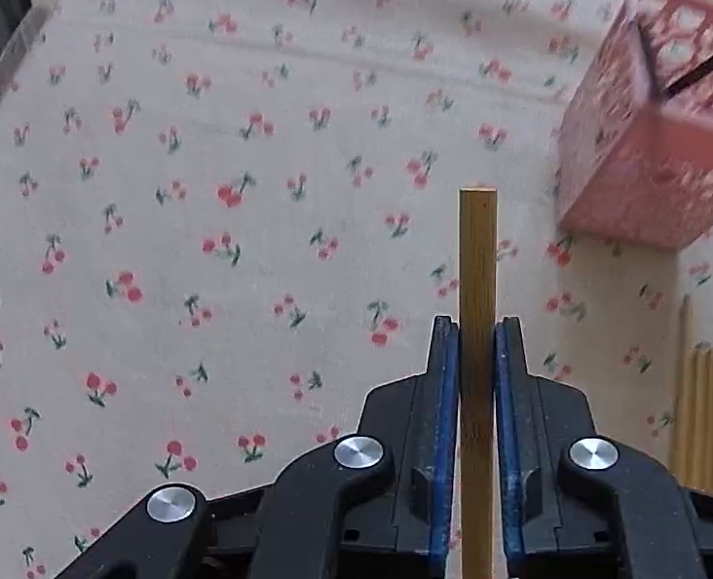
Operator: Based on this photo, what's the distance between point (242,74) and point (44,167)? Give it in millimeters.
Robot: 114 mm
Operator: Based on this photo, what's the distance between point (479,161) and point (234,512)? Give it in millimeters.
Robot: 232 mm
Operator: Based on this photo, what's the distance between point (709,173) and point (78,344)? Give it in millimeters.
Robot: 269 mm
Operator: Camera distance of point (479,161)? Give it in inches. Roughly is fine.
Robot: 11 in
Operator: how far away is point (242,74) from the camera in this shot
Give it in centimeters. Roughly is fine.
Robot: 29 cm
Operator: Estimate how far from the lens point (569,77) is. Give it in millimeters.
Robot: 303 mm
